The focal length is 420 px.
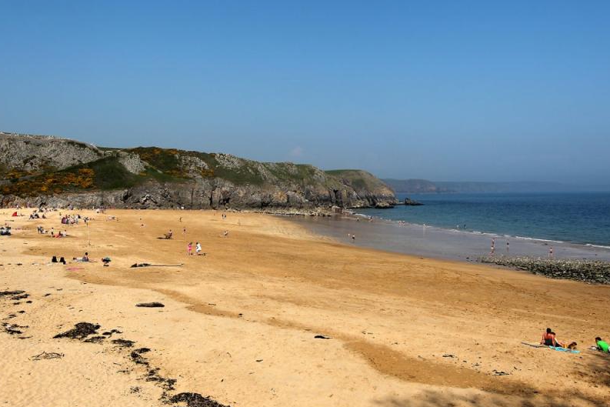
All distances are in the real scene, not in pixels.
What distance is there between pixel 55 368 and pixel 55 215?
51424mm

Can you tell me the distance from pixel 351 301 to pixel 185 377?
10.8 m

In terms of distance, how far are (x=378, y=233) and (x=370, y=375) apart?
5027cm

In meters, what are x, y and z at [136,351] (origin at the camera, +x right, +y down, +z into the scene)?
(-5.09, 4.48, 13.16)

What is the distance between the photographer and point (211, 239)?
147ft

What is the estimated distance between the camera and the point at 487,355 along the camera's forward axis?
13.5m

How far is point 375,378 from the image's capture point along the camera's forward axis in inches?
458

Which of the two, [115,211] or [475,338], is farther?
[115,211]

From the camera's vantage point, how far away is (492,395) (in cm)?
1072

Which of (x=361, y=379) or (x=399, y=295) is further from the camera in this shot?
(x=399, y=295)

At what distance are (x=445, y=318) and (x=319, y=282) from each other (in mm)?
9131

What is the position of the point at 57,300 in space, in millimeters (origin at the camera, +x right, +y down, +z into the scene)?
(-10248, 4015, 18091)

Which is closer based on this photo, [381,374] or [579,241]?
[381,374]

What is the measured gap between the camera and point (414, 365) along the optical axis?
1246cm

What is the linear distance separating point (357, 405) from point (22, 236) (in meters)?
36.4

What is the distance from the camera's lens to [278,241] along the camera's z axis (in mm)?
46996

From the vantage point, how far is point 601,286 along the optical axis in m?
28.1

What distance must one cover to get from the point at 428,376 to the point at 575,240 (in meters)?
52.2

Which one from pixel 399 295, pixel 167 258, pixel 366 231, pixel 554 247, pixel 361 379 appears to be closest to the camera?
pixel 361 379

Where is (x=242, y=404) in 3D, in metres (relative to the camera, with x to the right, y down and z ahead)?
(-1.46, 4.76, 10.20)

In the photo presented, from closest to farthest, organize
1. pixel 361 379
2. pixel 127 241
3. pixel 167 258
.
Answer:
pixel 361 379 < pixel 167 258 < pixel 127 241

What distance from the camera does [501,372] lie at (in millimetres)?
12098

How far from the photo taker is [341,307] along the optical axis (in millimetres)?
19391
